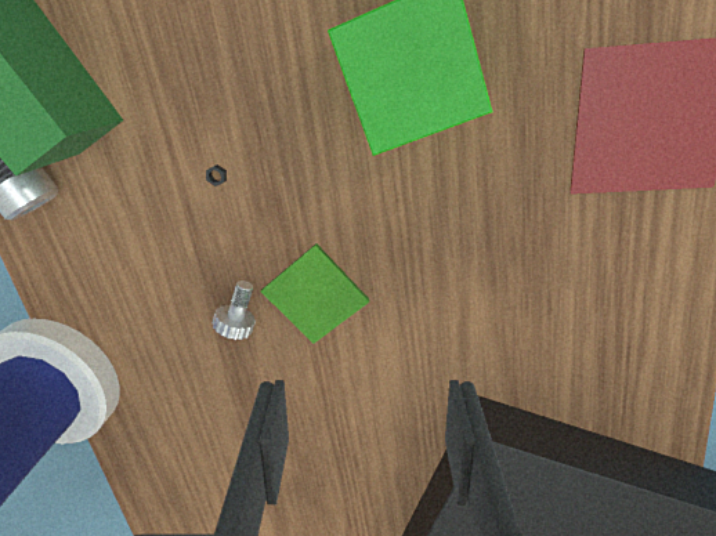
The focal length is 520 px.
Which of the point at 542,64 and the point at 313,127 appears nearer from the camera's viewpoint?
the point at 542,64

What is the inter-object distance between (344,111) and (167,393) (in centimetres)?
22.1

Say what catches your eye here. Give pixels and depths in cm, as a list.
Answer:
- tile (315, 294): 30.4 cm
- nut (212, 178): 28.5 cm
- cube (412, 67): 20.7 cm
- block (6, 64): 22.5 cm
- bolt (235, 314): 30.0 cm
- box (622, 496): 29.1 cm

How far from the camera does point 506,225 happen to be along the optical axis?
0.917 ft

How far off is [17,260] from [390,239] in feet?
0.755

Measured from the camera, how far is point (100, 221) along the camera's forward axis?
1.002 ft

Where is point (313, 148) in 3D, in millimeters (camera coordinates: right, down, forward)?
(-23, -62, 275)

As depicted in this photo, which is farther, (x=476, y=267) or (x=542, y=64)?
(x=476, y=267)

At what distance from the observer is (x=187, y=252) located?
1.007 ft

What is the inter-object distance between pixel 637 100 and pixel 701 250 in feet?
0.291

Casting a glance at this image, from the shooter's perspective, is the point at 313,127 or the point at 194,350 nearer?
the point at 313,127

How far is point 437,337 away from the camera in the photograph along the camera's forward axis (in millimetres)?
311

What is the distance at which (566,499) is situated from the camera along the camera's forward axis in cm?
29.6

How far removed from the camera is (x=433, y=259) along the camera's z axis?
0.291 m

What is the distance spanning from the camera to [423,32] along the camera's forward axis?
0.202 m

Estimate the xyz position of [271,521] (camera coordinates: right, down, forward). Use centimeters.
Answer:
(-6.6, 19.4, 39.0)

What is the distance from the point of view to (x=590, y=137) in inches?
10.06

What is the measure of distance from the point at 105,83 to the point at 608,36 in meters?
0.245
